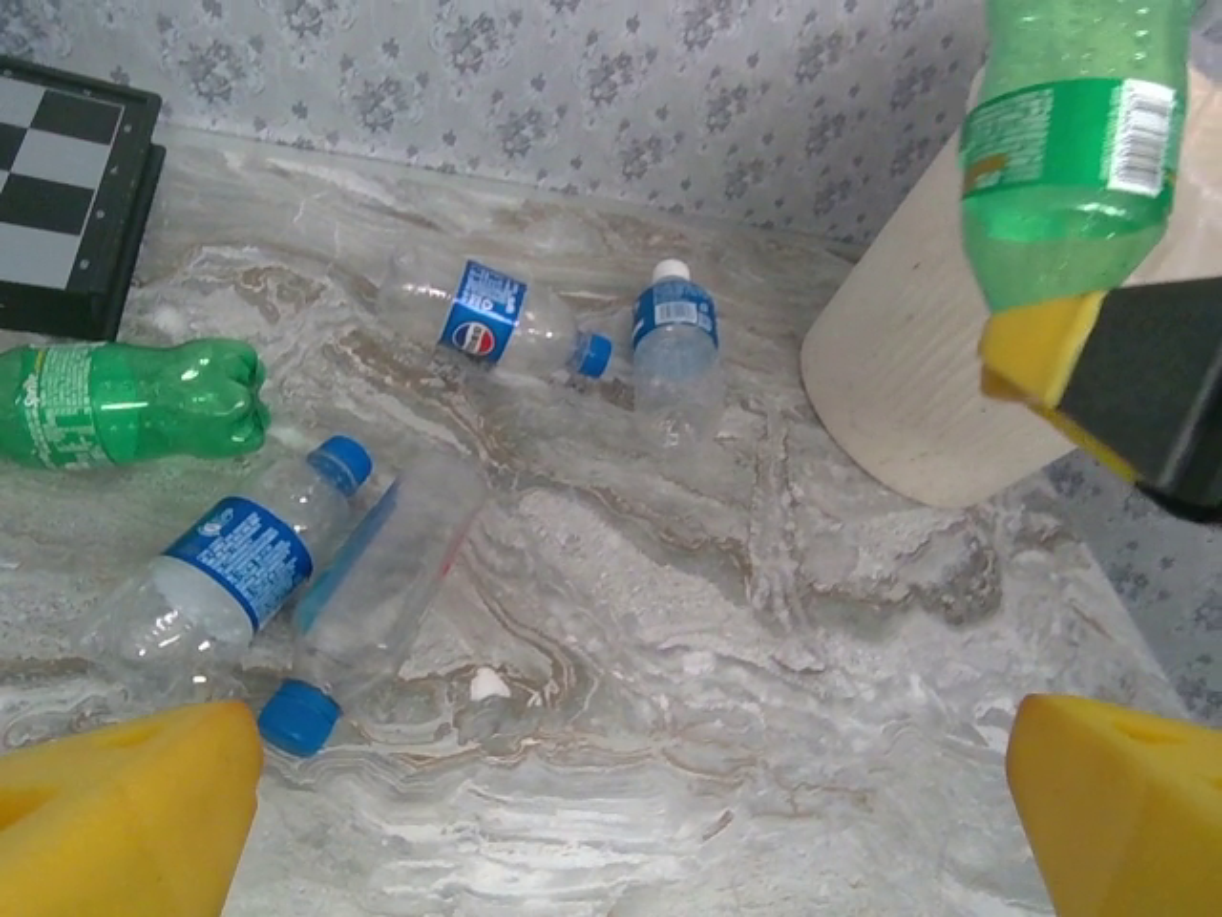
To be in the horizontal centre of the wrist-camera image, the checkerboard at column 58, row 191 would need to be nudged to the right.
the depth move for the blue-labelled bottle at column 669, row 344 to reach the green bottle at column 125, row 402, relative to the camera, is closer
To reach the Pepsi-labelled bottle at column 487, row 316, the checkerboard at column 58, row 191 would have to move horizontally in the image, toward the right.
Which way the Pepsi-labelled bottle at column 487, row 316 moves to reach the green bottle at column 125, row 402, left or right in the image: left.
